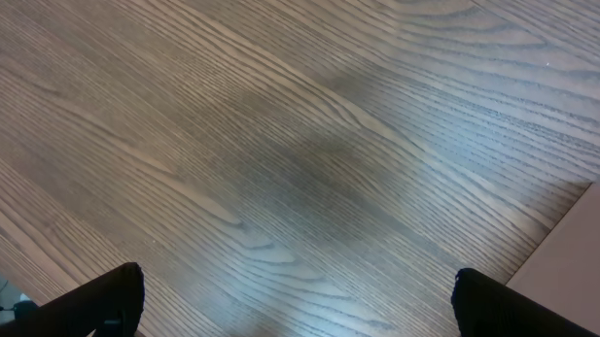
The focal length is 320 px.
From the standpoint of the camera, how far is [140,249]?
368mm

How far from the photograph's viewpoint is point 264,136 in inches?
12.61

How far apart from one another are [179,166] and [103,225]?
0.129m

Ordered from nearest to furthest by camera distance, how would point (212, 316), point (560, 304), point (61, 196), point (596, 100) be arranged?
point (560, 304), point (596, 100), point (212, 316), point (61, 196)

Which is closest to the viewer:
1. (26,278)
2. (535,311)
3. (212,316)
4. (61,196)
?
(535,311)

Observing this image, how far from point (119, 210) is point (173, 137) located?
0.374 feet

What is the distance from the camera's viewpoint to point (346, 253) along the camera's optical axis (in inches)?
12.32

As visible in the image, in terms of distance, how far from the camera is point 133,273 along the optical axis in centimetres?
9.0

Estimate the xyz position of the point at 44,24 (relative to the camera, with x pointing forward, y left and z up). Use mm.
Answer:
(368, 300, 169)

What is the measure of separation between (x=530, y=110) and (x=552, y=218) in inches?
3.75

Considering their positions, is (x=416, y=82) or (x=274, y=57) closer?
(x=416, y=82)

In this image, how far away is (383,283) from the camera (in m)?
0.308

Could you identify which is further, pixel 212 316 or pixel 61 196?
pixel 61 196

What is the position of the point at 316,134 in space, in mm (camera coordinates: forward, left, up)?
(308, -16, 33)

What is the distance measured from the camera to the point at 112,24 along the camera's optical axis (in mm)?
348

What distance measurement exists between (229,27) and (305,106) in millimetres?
113

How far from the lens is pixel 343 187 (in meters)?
0.307

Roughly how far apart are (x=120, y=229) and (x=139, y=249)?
33 millimetres

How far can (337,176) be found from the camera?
308mm

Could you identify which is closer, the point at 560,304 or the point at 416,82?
the point at 560,304

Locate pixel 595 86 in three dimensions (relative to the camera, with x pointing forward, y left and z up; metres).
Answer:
(0.253, -0.241, 0.067)

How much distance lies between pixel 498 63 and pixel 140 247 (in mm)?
412

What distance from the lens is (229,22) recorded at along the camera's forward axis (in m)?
0.318
